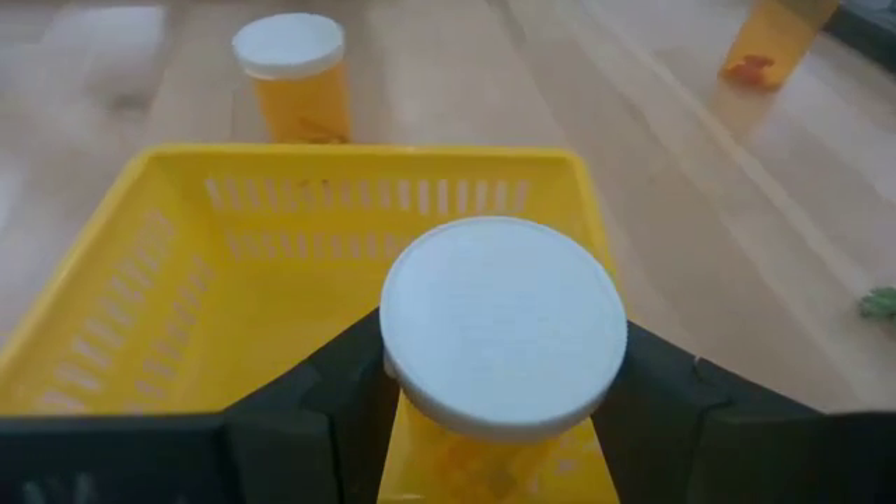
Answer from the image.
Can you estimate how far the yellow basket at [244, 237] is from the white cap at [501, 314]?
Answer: About 13.0 cm.
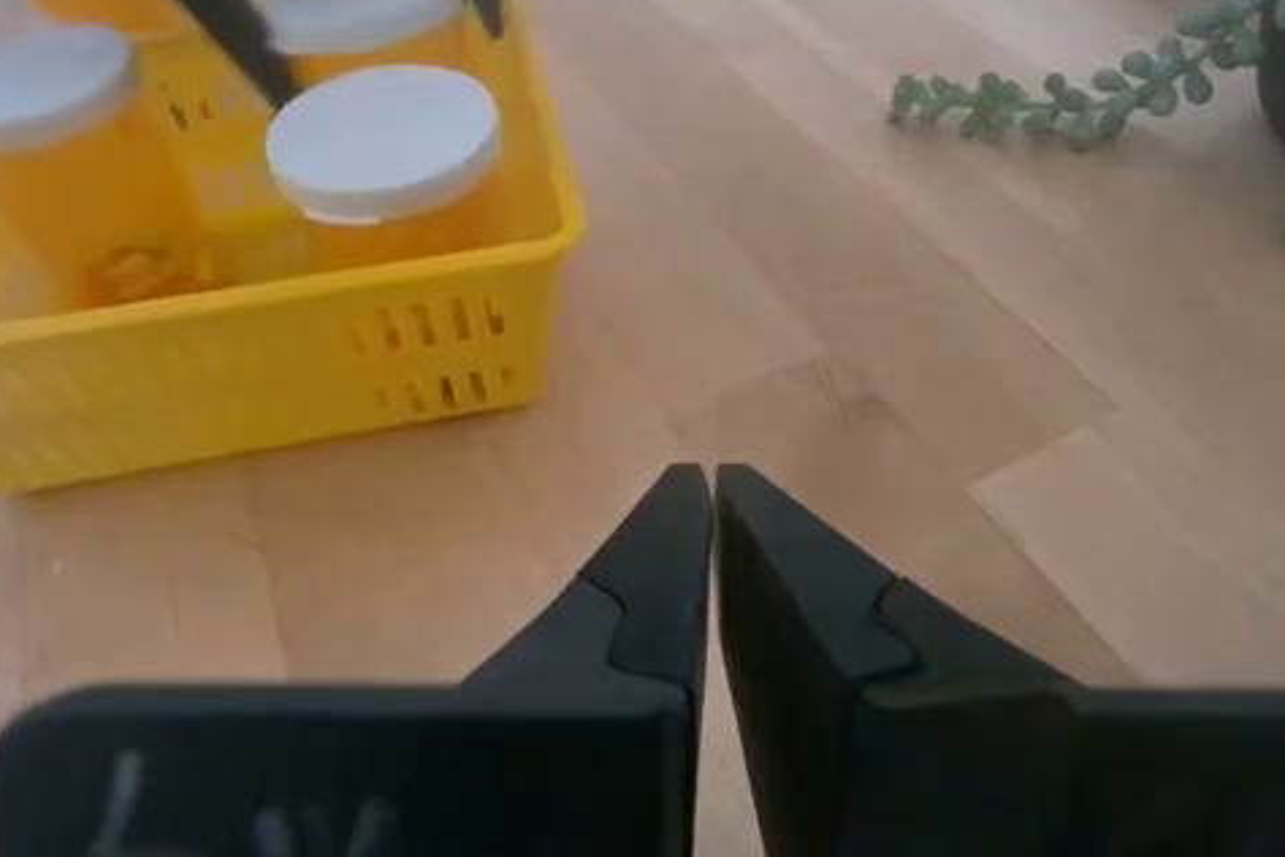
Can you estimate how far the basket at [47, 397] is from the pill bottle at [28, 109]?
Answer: About 6.4 cm.
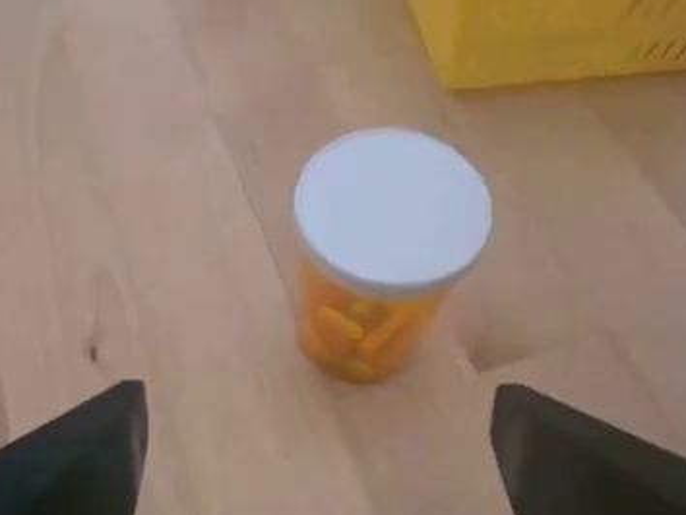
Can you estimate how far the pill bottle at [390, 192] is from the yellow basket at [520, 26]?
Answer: About 11.4 cm.
